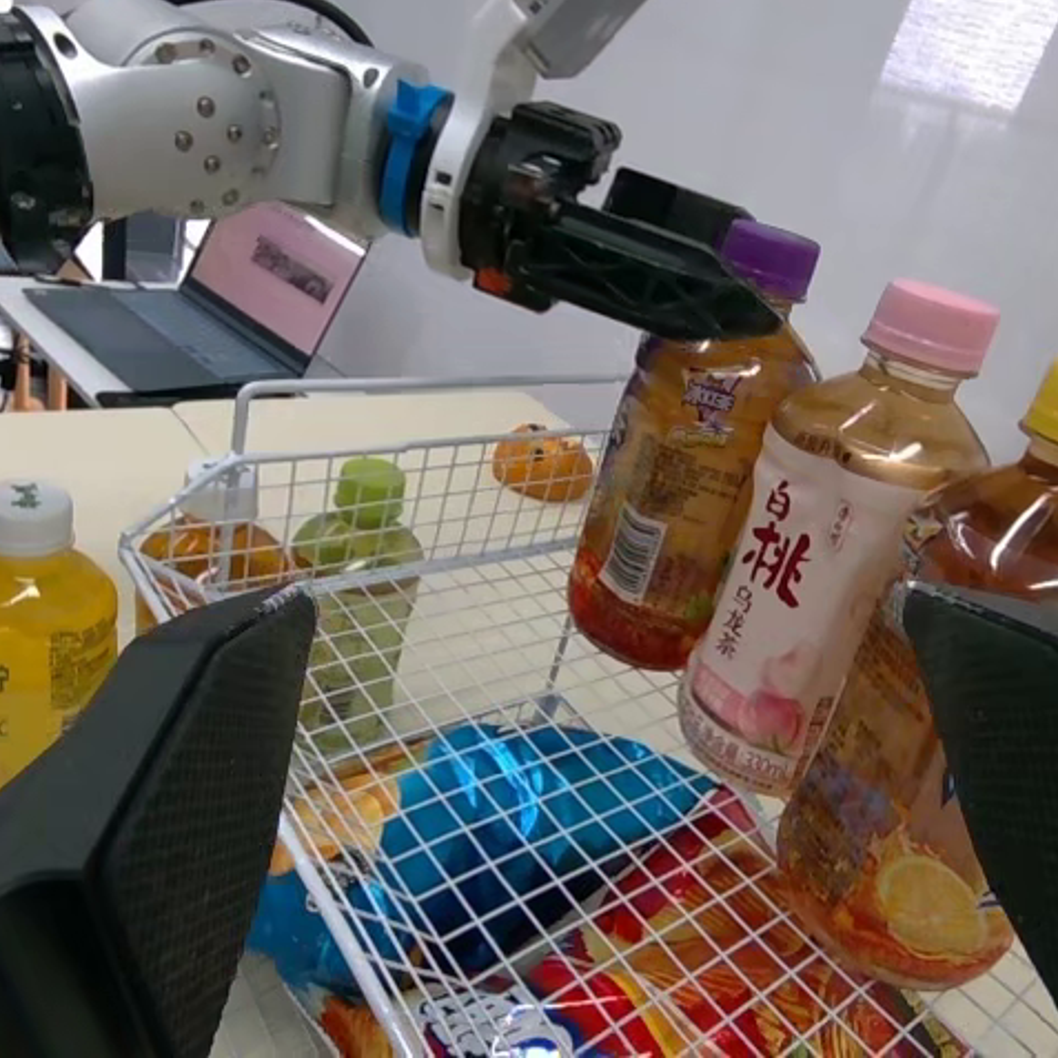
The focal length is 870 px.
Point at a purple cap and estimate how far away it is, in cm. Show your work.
Position in the image: (772, 258)
Endpoints: (723, 243), (813, 273)
Size in the image = √((813 − 723)² + (273 − 243)²) = 95 px
True size ≈ 2.9 cm
Depth = focal length × true size ÷ size in the image = 870 × 2.9 ÷ 95 = 26.6 cm
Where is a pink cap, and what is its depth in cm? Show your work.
Position in the image: (939, 327)
Endpoints: (877, 308), (989, 345)
Size in the image = √((989 − 877)² + (345 − 308)²) = 118 px
True size ≈ 2.9 cm
Depth = focal length × true size ÷ size in the image = 870 × 2.9 ÷ 118 = 21.4 cm
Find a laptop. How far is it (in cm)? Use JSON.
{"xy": [249, 313], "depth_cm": 116.0}
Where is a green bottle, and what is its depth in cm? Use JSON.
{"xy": [358, 537], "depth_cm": 38.2}
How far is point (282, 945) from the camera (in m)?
0.276
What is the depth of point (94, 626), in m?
0.318
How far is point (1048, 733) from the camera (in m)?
0.077
